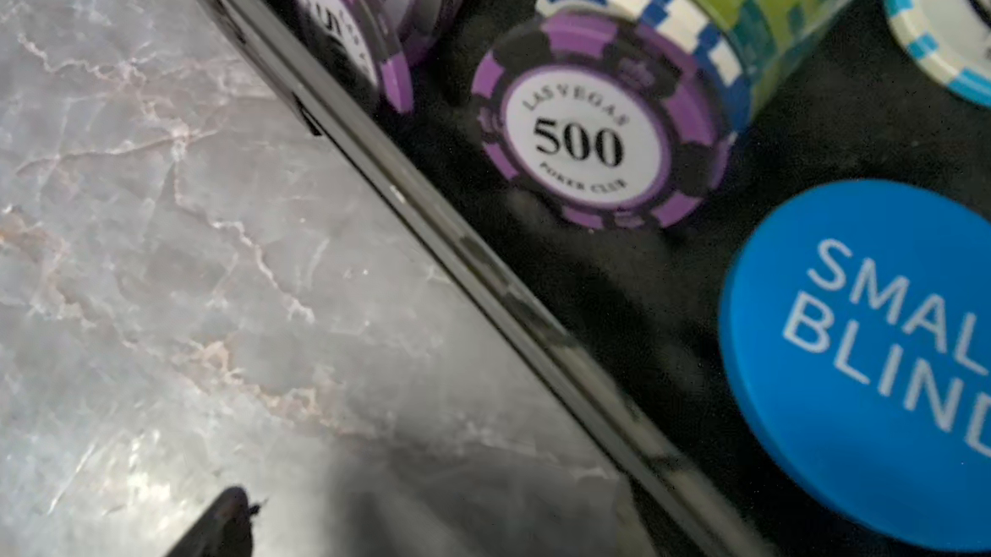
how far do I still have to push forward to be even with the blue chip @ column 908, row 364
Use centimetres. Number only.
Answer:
0.7
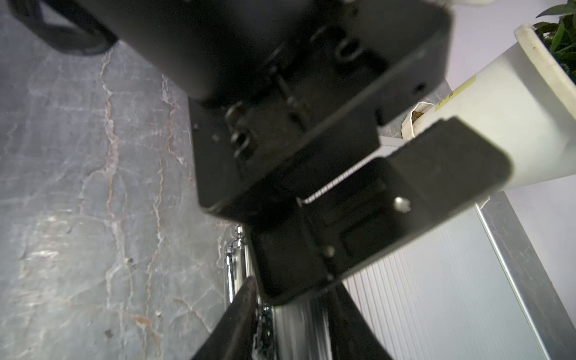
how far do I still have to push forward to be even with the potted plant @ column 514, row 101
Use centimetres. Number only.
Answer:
14.2
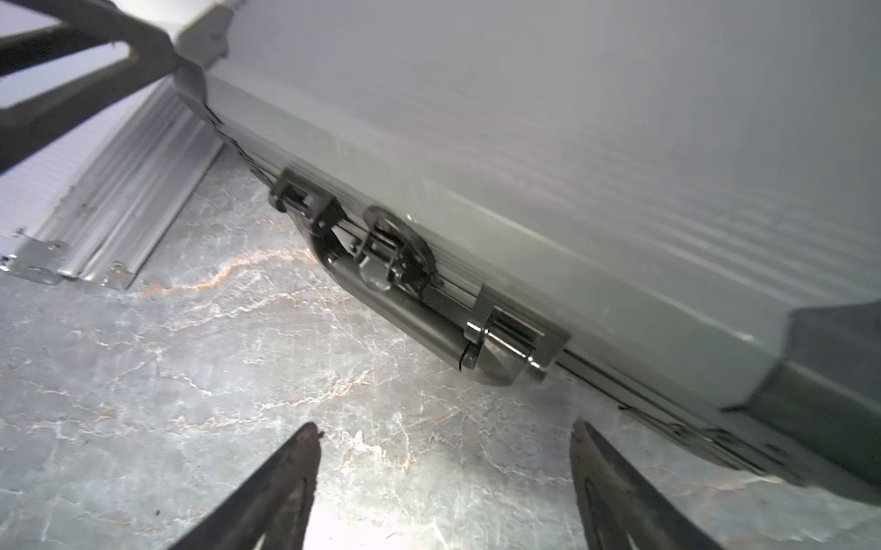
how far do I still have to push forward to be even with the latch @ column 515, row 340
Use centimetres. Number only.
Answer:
3.0
